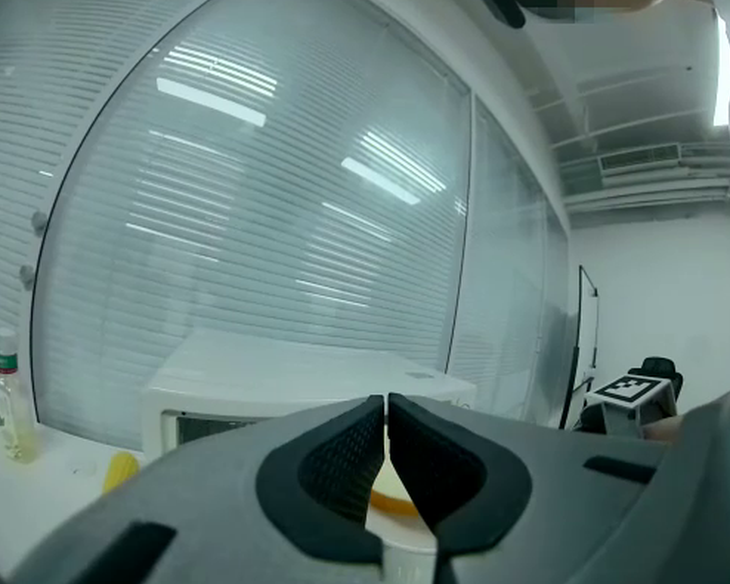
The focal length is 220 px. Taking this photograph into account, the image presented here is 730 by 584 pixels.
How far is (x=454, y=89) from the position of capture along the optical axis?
77.2cm

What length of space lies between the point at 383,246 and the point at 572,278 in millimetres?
2644

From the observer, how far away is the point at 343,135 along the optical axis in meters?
0.50

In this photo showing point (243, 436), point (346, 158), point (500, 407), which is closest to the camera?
point (243, 436)

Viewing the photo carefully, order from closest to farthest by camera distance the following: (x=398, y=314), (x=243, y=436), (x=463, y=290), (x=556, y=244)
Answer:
(x=243, y=436) < (x=398, y=314) < (x=463, y=290) < (x=556, y=244)

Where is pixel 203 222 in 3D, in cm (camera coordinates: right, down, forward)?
(-30.4, -12.8, 35.7)

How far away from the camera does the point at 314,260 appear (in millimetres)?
477

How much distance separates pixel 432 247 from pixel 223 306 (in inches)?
23.06

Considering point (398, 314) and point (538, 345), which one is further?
point (538, 345)

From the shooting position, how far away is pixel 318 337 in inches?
19.18

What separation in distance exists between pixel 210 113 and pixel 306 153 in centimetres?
22.9

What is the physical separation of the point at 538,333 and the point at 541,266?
473 mm

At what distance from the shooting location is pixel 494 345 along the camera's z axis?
0.93m

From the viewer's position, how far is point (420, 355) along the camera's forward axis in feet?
2.17

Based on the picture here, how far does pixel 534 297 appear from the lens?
1.24 meters

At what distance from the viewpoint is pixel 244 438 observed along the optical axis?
0.07 meters

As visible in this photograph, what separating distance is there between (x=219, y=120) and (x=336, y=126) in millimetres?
277

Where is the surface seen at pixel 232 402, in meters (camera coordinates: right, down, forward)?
(-0.101, 0.085, 0.148)

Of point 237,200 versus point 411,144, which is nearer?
point 237,200

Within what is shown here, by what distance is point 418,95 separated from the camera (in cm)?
64.3

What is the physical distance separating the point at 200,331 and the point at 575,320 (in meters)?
2.94

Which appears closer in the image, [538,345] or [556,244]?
[538,345]

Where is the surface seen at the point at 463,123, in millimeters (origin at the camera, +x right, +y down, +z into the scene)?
(430, -746, 787)
